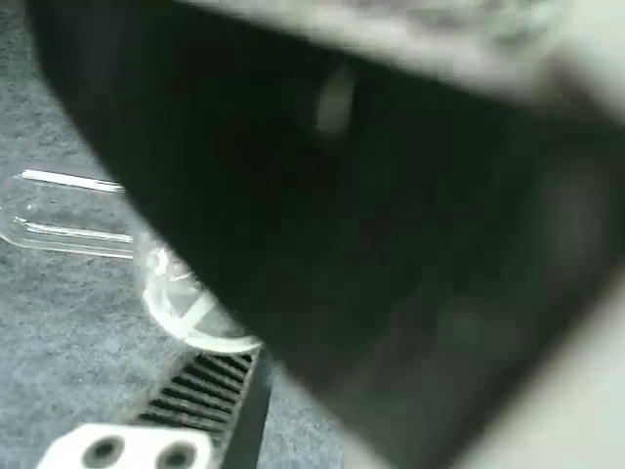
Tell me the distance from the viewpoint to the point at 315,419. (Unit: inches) Roughly 8.1 in.
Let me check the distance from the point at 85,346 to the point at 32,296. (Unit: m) Somewhere around 0.035 m.
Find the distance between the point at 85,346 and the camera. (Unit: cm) Estimated at 19.4 cm.
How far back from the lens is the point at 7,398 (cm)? 17.3 cm.
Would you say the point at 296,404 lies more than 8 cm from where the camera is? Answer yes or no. yes
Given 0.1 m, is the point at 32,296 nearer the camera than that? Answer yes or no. no
